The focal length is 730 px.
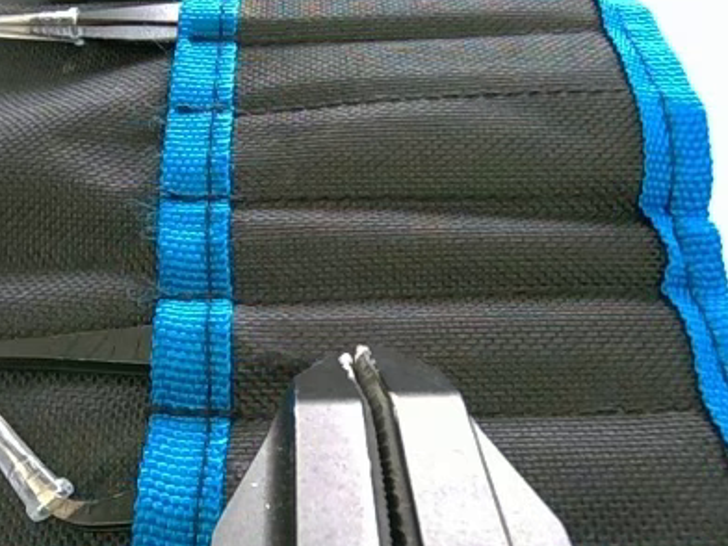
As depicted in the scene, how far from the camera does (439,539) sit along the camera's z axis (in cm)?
6.2

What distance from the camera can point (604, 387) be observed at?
4.34 inches

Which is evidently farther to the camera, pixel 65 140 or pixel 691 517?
pixel 65 140

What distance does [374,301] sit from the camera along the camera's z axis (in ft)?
0.385

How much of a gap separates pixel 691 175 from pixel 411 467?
8.5cm

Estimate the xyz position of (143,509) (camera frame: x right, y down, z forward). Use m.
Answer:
(-0.029, 0.031, 0.091)

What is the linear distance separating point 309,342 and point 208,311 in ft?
0.053

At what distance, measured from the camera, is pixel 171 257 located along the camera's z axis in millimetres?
114

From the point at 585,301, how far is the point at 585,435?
0.075 feet

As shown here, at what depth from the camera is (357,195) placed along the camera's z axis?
0.125 m

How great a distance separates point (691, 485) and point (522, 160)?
5.7 cm

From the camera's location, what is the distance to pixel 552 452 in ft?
0.339

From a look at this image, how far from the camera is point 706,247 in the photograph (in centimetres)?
12.4

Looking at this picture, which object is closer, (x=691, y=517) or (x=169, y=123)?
(x=691, y=517)

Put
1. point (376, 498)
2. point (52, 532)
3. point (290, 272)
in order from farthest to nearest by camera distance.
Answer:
1. point (290, 272)
2. point (52, 532)
3. point (376, 498)

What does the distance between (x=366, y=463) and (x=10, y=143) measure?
9.2cm

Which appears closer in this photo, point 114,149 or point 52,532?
point 52,532

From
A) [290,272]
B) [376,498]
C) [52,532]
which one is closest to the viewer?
[376,498]

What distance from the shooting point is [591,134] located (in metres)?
0.130

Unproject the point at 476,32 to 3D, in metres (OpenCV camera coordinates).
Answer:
(0.022, -0.047, 0.150)

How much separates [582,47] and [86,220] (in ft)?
0.319

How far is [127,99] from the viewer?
135mm

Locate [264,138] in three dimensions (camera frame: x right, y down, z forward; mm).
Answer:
(-18, -23, 128)
